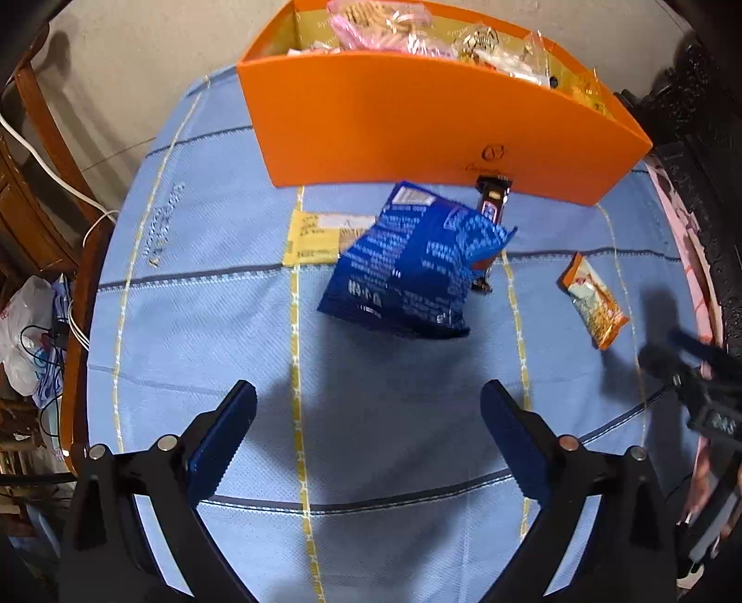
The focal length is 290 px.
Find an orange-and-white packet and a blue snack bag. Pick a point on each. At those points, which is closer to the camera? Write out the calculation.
Orange-and-white packet: pixel (593, 301), depth ~ 17.2 cm
Blue snack bag: pixel (412, 264), depth ~ 14.5 cm
Compare the depths: 14.5 < 17.2
Closer to the camera: blue snack bag
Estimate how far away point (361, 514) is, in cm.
13.3
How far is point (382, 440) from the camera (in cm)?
14.9
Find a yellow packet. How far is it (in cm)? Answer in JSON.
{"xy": [316, 236], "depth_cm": 18.8}
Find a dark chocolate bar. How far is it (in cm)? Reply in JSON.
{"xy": [492, 196], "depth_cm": 20.0}
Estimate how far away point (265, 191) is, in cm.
20.3
